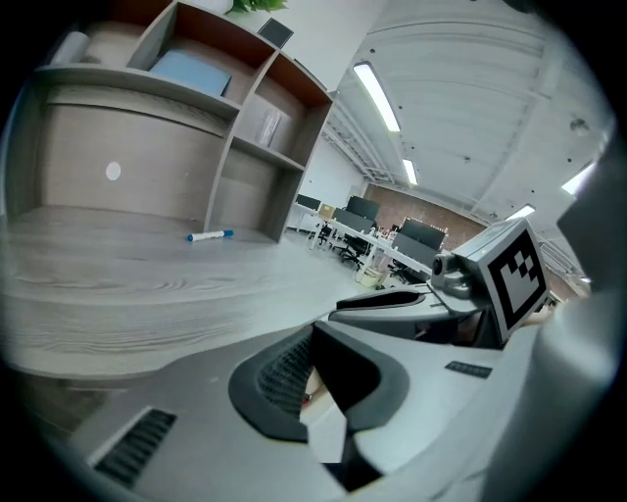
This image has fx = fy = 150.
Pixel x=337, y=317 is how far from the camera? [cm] 12.6
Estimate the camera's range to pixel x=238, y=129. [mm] 362
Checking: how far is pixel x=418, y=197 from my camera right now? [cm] 387.2
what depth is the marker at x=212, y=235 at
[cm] 34.8
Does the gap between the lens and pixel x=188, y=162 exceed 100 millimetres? yep
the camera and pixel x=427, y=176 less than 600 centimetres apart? yep
